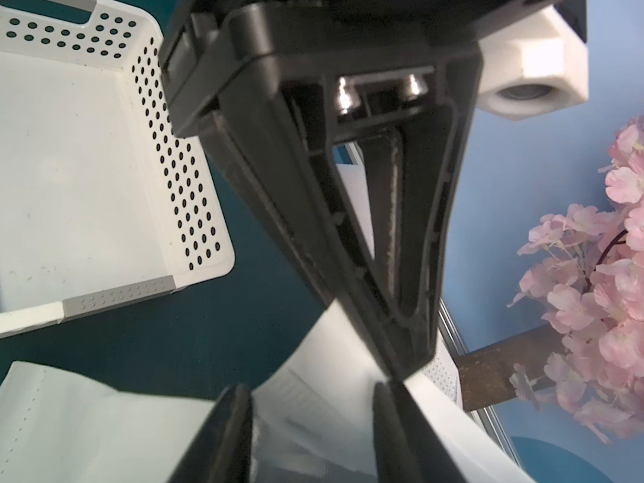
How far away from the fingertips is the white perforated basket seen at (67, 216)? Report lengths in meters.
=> 0.363
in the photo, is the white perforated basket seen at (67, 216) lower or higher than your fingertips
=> higher
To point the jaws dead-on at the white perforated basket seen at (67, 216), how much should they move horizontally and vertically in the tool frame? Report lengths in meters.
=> left 0.232, then down 0.103
